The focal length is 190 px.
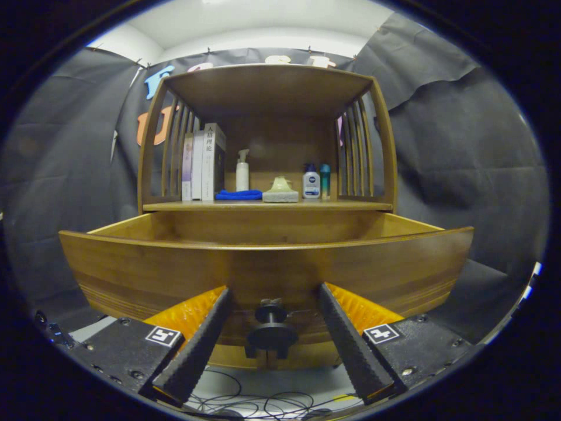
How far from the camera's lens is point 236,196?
526mm

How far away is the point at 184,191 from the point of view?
0.52 metres

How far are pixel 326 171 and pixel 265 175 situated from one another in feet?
0.74

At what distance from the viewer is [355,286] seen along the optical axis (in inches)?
5.69

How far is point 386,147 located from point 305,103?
0.34 m

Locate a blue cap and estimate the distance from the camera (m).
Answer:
(311, 168), 0.653 m

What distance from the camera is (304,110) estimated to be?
0.59 meters

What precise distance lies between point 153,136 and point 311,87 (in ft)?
1.46

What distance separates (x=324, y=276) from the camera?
0.14 m

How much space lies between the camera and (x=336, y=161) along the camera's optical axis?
68.5 centimetres

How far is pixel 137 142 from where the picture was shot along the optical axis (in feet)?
2.74

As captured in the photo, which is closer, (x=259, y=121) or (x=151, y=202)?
(x=151, y=202)

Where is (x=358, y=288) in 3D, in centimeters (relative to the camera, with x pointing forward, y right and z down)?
(14.5, 7.1, 8.0)

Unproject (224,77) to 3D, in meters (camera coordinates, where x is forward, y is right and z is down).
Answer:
(0.353, -0.143, -0.404)

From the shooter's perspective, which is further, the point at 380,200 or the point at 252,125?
the point at 252,125

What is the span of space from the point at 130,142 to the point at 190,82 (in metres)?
0.86

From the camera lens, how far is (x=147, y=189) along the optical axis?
1.103 feet

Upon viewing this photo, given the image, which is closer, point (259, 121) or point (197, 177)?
point (197, 177)
